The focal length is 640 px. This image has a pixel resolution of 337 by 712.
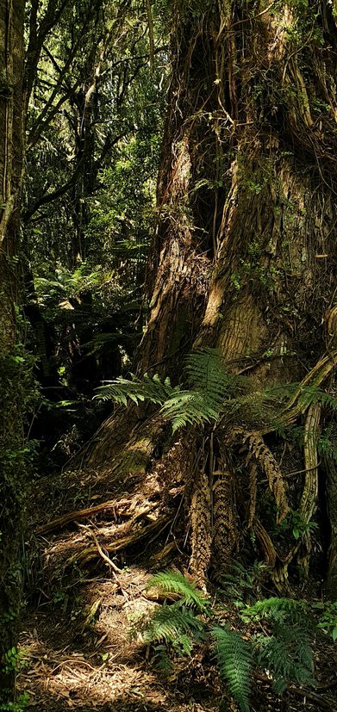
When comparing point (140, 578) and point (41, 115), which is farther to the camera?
point (41, 115)

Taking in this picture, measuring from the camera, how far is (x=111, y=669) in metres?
2.95

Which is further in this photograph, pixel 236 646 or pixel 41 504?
pixel 41 504

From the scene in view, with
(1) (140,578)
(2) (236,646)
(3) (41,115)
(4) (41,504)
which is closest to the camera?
(2) (236,646)

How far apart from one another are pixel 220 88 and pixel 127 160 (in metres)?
1.97

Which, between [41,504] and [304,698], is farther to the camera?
[41,504]

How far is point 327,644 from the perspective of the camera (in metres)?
3.07

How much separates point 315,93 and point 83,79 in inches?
122

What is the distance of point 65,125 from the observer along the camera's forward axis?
7.46 m

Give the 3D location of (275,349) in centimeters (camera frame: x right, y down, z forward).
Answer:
(65, -4, 390)

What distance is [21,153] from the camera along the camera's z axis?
2.18 meters

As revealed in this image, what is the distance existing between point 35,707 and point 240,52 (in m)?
3.90

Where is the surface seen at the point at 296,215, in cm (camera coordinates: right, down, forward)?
(81, -89, 404)

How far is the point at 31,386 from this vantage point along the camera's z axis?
249 centimetres

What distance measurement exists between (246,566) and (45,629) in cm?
105

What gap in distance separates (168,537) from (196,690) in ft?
2.55

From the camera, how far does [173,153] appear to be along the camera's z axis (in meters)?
4.47

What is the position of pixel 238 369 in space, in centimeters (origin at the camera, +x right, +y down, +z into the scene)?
(41, 8, 381)

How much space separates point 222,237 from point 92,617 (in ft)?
7.68

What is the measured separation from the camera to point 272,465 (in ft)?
10.4

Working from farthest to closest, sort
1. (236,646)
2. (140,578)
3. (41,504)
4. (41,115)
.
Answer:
(41,115), (41,504), (140,578), (236,646)

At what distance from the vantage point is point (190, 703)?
2744 millimetres

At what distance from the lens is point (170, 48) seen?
184 inches
